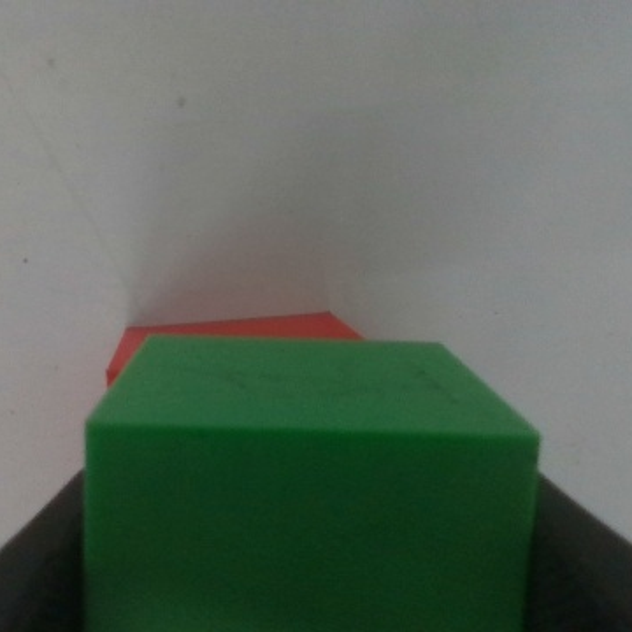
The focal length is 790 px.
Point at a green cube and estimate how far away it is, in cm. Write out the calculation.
Location: (311, 474)
Edge pixels: (86, 483), (538, 483)
Size in pixels = 538 - 86 = 452 px
True size ~ 5.6 cm
Depth = focal length * true size / size in pixels = 790 * 5.6 / 452 = 9.8 cm
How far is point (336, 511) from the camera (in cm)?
9.8
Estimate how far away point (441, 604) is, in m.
0.099
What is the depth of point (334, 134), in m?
0.188
